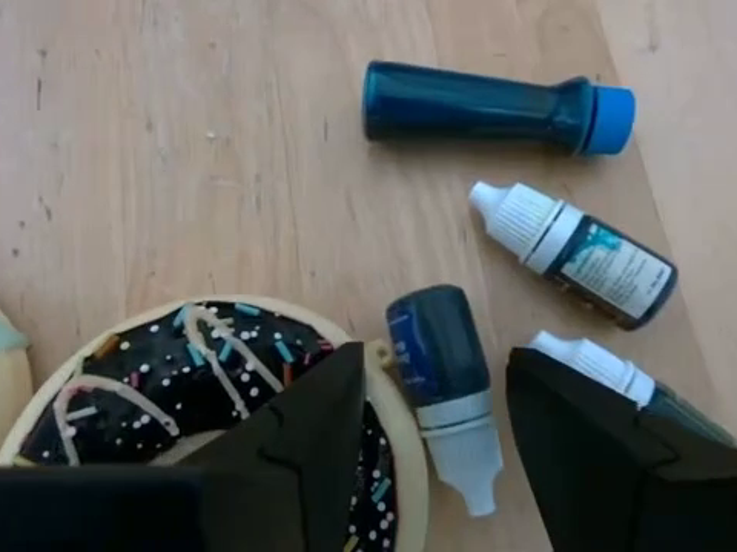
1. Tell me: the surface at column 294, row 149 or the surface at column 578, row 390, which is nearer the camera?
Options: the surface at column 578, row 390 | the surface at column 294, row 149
the surface at column 578, row 390
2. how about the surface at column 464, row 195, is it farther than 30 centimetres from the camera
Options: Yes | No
No
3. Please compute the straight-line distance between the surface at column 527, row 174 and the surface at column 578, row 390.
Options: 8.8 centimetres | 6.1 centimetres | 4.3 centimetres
6.1 centimetres
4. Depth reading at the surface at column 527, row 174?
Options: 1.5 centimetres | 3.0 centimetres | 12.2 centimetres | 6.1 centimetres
12.2 centimetres
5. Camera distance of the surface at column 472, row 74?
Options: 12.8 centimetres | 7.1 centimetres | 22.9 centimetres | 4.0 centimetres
12.8 centimetres
